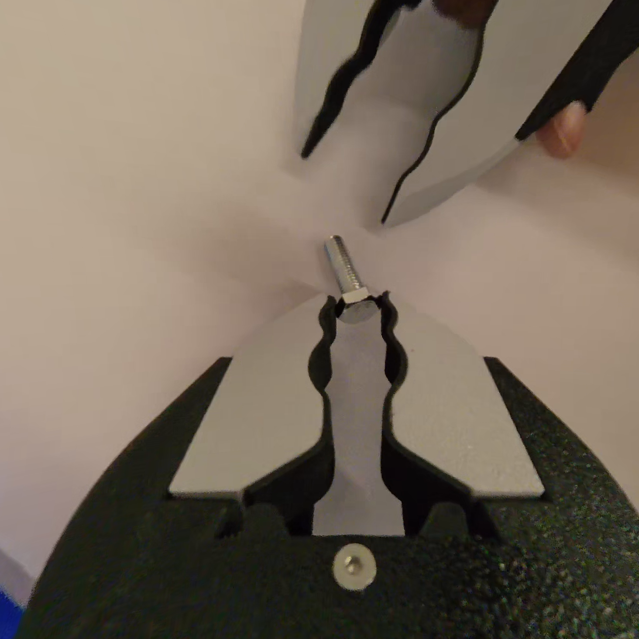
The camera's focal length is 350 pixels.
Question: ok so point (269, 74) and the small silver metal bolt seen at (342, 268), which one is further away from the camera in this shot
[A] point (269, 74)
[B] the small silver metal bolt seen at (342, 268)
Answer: [A]

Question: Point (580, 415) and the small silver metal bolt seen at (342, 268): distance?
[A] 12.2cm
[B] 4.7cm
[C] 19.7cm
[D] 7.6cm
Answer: [A]

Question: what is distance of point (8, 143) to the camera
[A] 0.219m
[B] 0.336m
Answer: [A]

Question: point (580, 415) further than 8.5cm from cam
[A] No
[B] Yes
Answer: [B]

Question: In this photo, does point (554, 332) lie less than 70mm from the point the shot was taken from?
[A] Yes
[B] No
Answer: [B]

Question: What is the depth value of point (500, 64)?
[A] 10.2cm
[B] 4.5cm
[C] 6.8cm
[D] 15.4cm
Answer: [A]

